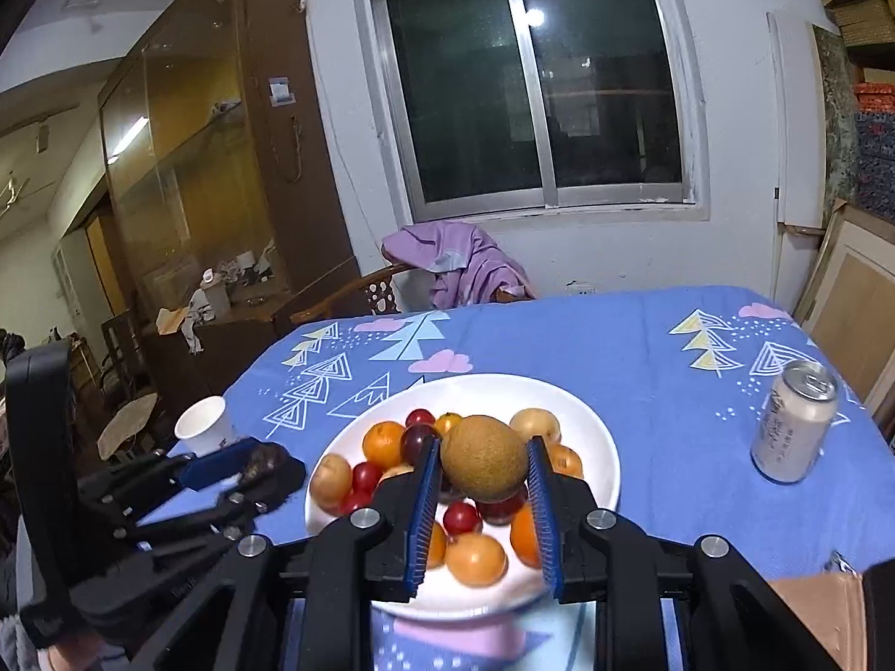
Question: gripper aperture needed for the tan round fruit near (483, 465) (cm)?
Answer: 2.6 cm

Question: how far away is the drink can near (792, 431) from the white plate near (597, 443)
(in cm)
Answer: 16.2 cm

